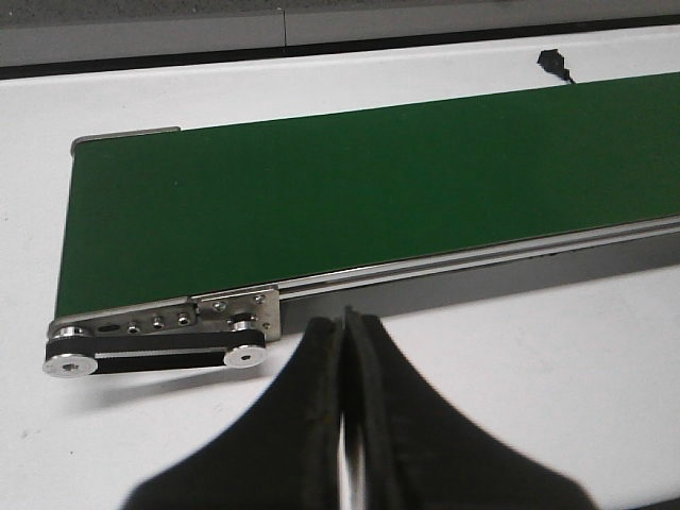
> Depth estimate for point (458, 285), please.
~40.7cm
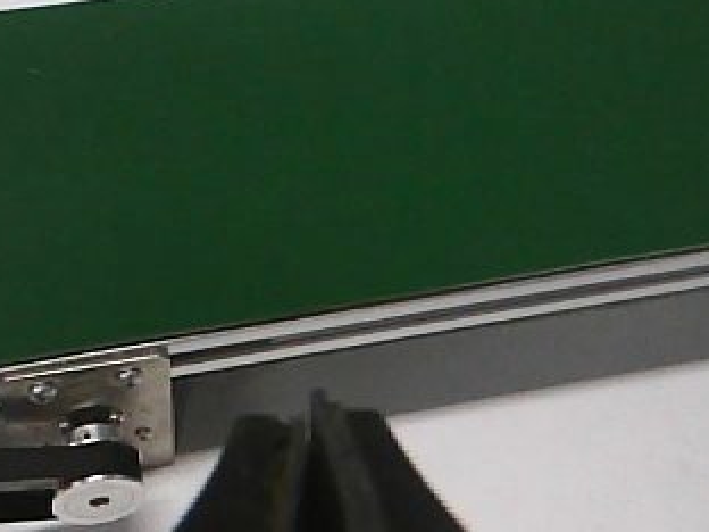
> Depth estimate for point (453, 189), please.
~36.2cm
